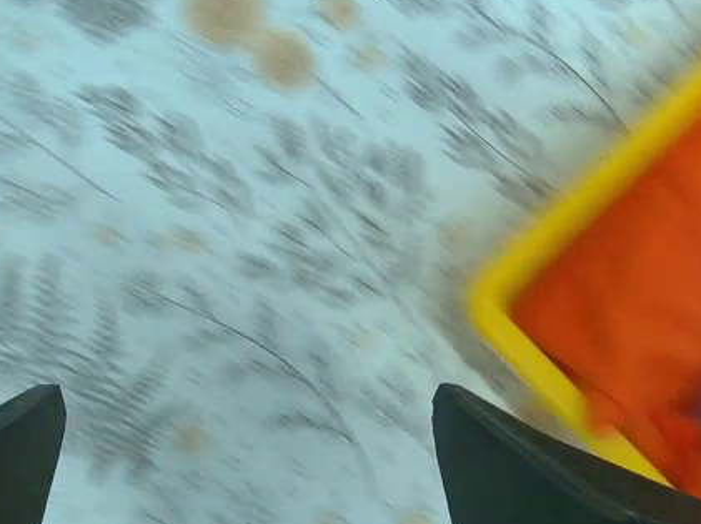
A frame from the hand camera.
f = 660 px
Depth of the yellow tray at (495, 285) from the viewer?
a. 16.3 centimeters
b. 40.9 centimeters
c. 25.8 centimeters
d. 64.9 centimeters
Answer:
c
left or right to line up w/ the yellow tray?
a. left
b. right
Answer:
b
